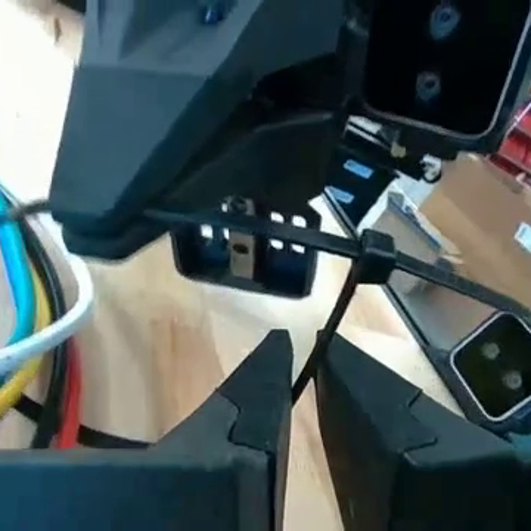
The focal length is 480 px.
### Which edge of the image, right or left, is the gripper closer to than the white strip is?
right

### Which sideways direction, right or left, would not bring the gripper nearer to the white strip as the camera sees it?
right

